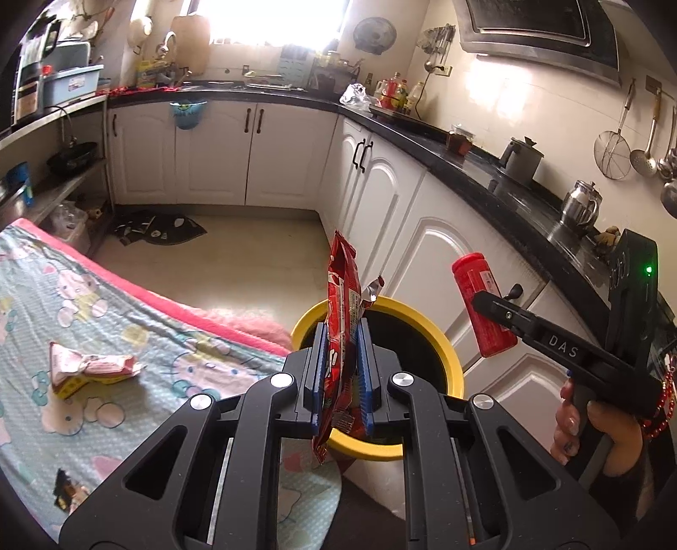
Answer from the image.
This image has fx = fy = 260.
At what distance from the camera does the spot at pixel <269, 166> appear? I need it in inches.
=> 49.7 inches
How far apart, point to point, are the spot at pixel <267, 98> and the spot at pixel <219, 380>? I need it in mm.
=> 1235 millimetres
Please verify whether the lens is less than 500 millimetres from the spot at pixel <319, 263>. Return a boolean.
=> False
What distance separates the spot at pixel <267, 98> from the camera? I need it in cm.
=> 101.4 centimetres
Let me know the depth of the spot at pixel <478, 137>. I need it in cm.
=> 100.2 centimetres
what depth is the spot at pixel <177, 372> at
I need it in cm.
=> 21.2 centimetres
